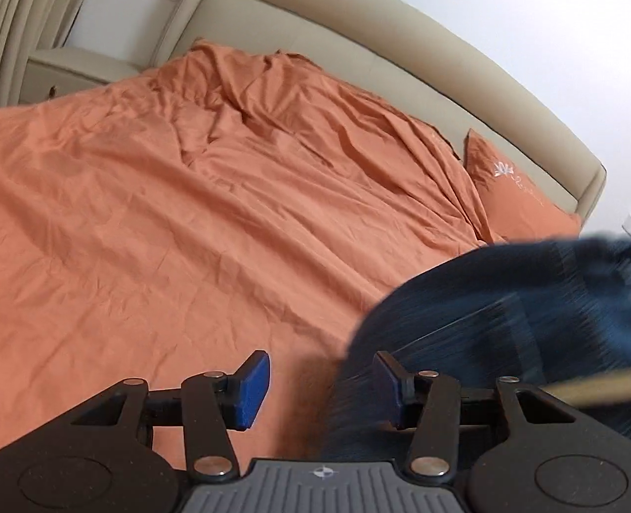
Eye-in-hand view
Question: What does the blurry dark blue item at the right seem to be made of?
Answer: Denim fabric

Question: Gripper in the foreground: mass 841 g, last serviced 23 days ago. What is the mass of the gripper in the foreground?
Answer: The gripper's mass is 841 g.

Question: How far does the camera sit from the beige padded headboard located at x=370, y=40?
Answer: 1104 millimetres

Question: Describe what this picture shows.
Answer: A black gripper with blue pads is in front of a bed with rumpled orange covers, an orange pillow and a beige headboard, with a blurry dark blue cloth item at the right.

